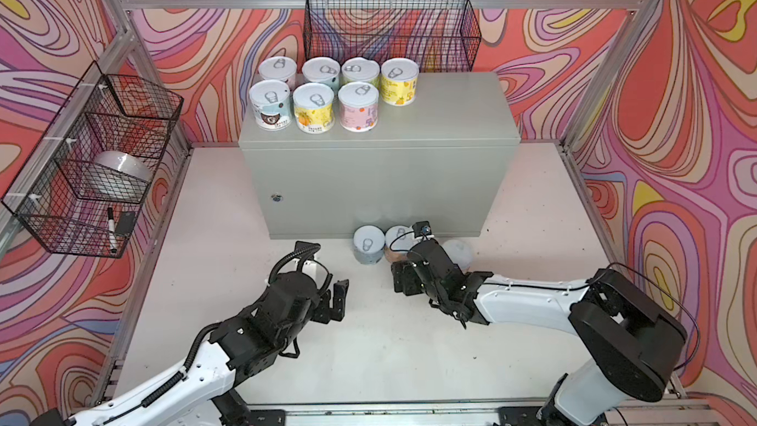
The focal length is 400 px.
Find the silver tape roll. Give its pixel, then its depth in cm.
(118, 168), 74.7 cm
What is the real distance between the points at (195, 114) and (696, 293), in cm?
128.8
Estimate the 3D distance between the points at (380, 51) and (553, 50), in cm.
45.4
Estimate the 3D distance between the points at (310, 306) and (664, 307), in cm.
80.5
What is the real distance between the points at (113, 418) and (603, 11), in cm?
121.9
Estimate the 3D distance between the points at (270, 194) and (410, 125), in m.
0.341
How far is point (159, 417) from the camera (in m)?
0.476
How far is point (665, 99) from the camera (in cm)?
88.5
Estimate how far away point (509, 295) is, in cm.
59.5
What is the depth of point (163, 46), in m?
1.017
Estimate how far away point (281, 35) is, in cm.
100.9
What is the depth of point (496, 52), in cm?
105.4
